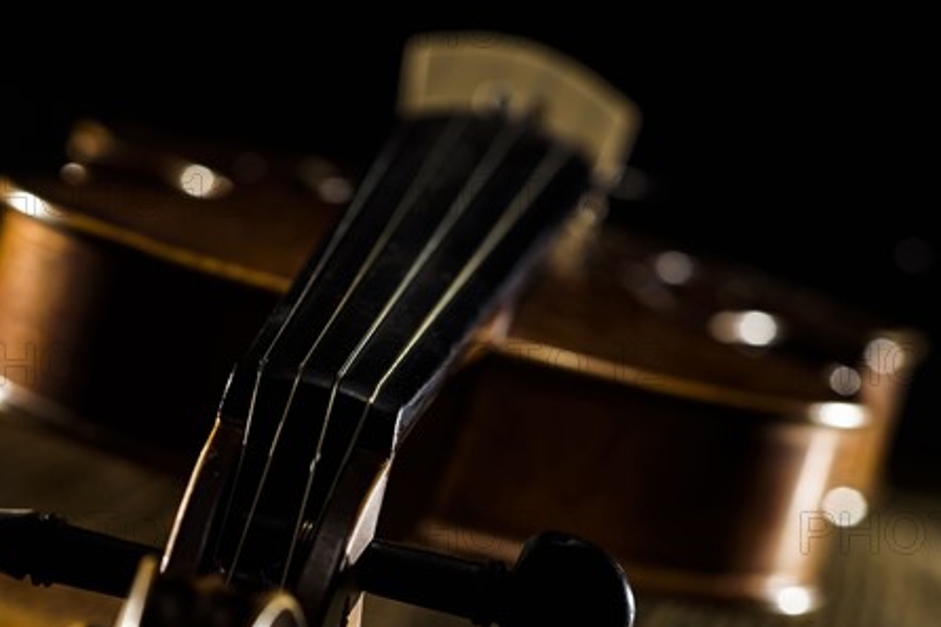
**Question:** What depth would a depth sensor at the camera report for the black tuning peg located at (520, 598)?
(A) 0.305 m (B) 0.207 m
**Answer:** A

